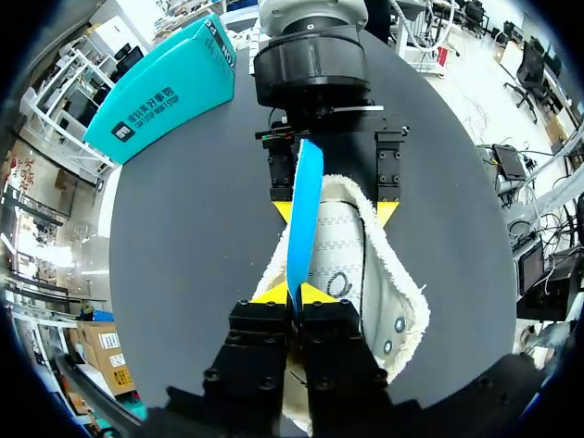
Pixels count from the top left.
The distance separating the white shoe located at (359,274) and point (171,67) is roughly 37 cm.
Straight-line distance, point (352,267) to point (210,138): 27 cm.
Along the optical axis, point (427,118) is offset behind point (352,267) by 3 cm.
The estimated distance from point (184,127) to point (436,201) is 42 cm.
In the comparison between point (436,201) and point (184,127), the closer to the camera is point (436,201).
